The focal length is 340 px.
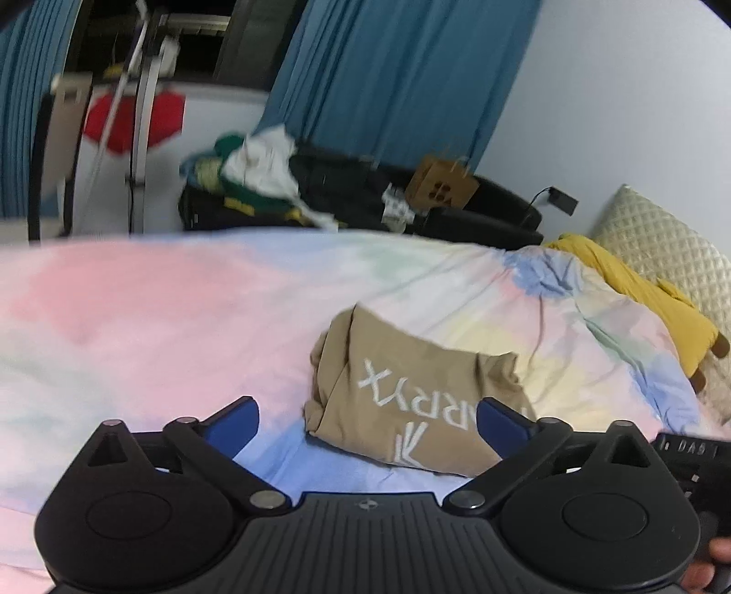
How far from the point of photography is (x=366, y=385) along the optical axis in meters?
0.320

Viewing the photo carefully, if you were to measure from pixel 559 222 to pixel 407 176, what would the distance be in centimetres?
89.8

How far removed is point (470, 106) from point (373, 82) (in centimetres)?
68.8

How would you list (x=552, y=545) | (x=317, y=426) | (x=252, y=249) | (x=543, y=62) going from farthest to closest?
(x=543, y=62)
(x=252, y=249)
(x=317, y=426)
(x=552, y=545)

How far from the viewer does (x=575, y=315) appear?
0.816 meters

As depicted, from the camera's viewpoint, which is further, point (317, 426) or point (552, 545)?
point (317, 426)

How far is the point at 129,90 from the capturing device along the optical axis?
706 mm

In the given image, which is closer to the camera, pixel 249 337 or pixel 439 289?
pixel 249 337

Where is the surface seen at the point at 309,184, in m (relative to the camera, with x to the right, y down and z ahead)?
(-0.208, -0.484, 1.147)

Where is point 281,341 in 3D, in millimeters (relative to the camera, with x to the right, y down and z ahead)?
(-105, 26, 405)

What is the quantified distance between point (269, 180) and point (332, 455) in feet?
3.346

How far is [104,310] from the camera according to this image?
13.09 inches

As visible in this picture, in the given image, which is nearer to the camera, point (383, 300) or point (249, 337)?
point (249, 337)

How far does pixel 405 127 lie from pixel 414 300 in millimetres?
1523

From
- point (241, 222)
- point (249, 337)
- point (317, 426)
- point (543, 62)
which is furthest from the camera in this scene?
point (543, 62)

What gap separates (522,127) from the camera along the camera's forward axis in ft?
5.510

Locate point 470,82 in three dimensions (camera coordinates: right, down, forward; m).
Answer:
(0.612, -1.420, 1.615)

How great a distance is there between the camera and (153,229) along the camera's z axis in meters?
1.400

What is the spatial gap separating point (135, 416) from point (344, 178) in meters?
1.148

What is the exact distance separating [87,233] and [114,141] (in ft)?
1.890

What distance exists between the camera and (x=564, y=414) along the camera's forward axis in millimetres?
470

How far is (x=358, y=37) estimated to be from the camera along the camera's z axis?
122.2 centimetres

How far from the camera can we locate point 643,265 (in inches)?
42.42
